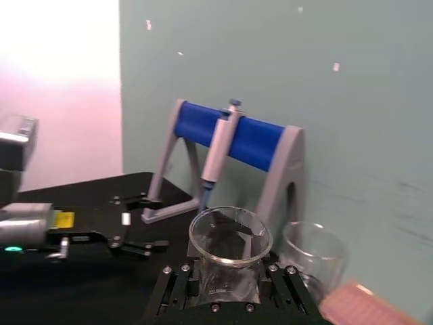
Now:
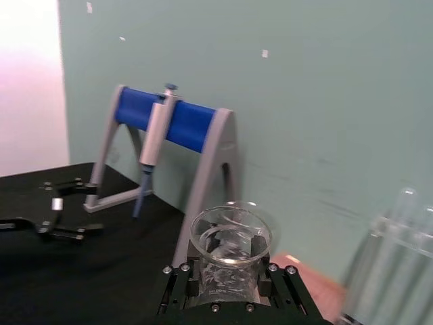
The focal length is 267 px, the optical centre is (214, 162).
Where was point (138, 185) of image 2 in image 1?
[191, 197]
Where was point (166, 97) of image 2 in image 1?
[230, 113]
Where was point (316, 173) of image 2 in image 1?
[397, 197]
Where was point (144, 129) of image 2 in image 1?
[205, 144]
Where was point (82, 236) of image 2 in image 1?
[149, 252]
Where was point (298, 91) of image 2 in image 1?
[376, 107]
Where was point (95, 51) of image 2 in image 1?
[152, 65]
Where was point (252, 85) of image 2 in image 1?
[321, 100]
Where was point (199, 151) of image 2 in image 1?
[266, 169]
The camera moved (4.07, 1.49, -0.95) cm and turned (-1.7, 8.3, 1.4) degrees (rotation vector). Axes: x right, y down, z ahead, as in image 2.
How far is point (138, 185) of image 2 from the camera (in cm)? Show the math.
Same point in image 1: (191, 197)
Lens distortion: small
With the camera's turn undone = (191, 197) rotated by (1.7, -8.3, -1.4) degrees = (152, 191)
Shift in x = 152 − 138 = 14 px
Pixels from centre = 152 − 214 = -62 px
Depth = (focal length × move right − pixels from centre × move ahead) ÷ shift = (267 × 4.07 − (-62) × (-0.95)) ÷ 14 = (1086.69 − 58.9) ÷ 14 = 1027.79 ÷ 14 = 73.4 cm
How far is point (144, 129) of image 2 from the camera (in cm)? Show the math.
Same point in image 1: (205, 144)
Lens distortion: small
With the camera's turn undone = (205, 144) rotated by (1.7, -8.3, -1.4) degrees = (165, 136)
Shift in x = 165 − 144 = 21 px
Pixels from centre = 165 − 214 = -49 px
Depth = (focal length × move right − pixels from centre × move ahead) ÷ shift = (267 × 4.07 − (-49) × (-0.95)) ÷ 21 = (1086.69 − 46.55) ÷ 21 = 1040.14 ÷ 21 = 49.5 cm
